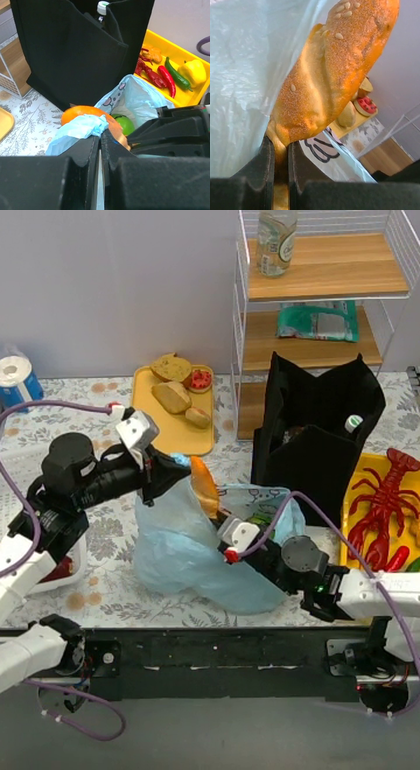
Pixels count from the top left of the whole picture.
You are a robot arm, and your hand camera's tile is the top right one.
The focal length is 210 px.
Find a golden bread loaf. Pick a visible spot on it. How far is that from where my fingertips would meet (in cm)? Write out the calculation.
Where the fingertips would meet: at (282, 142), depth ≈ 14.9 cm
Golden bread loaf: at (337, 71), depth ≈ 11.3 cm
Forward = object depth - fingertip depth = 11.3 - 14.9 = -3.6 cm
Right of the fingertips ≈ 3.0 cm
Down from the fingertips ≈ -4.3 cm
Straight-line distance = √(forward² + right² + down²) = √((-3.6)² + 3.0² + (-4.3)²) = 6.4 cm
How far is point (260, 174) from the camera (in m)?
0.082
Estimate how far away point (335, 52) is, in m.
0.115
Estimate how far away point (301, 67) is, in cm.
12.4
